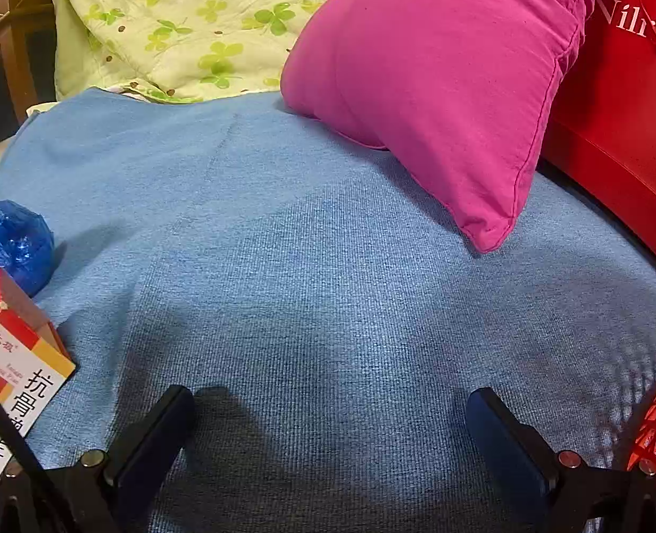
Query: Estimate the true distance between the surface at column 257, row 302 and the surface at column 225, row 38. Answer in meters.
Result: Best guess: 0.730 metres.
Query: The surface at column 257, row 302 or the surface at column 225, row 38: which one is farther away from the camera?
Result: The surface at column 225, row 38 is deeper.
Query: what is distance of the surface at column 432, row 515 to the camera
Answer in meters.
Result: Roughly 0.076 metres from the viewpoint.
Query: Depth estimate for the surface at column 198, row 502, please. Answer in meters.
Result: About 0.078 metres from the camera.
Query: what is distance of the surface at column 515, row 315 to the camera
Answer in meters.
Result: Depth: 0.135 metres.
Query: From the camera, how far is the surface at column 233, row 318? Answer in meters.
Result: Depth: 0.132 metres.
